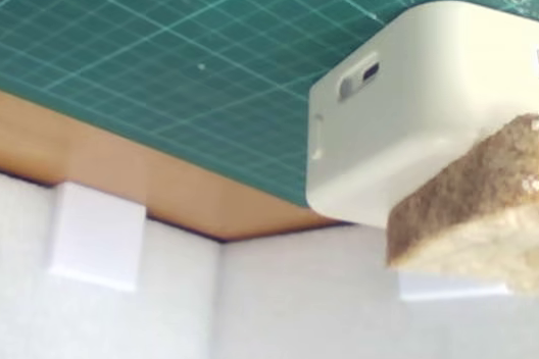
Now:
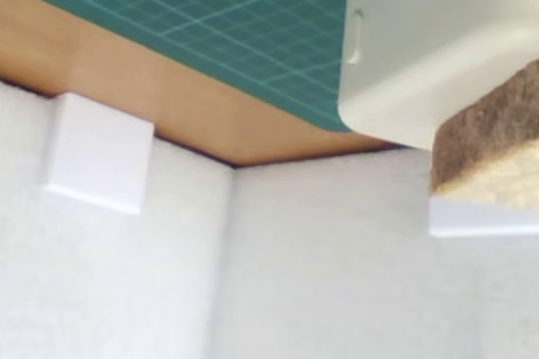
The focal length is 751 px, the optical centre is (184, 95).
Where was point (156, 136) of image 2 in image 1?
[149, 217]
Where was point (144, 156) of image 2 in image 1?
[138, 237]
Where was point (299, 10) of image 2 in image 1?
[270, 111]
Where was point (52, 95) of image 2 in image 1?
[52, 185]
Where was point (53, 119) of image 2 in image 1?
[54, 207]
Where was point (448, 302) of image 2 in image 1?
out of view
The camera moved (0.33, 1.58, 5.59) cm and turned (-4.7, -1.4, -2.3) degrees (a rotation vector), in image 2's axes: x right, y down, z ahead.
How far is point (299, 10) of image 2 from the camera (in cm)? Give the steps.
In image 1: (270, 111)
Lens distortion: small
Corrected for the turn = (270, 111) rotated by (4.7, 1.4, 2.3) degrees = (289, 53)
Shift in y = 53 − 10 = 43 px
Pixels from centre = 53 − 95 = -42 px
Depth = (focal length × move down − pixels from centre × move ahead) / shift = (751 × 1.58 − (-42) × 5.59) / 43 = (1186.58 − (-234.78)) / 43 = 1421.36 / 43 = 33.1 cm
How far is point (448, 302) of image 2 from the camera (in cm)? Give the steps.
In image 1: out of view, so can't triangulate
Depth by eye ≈ 43.0 cm
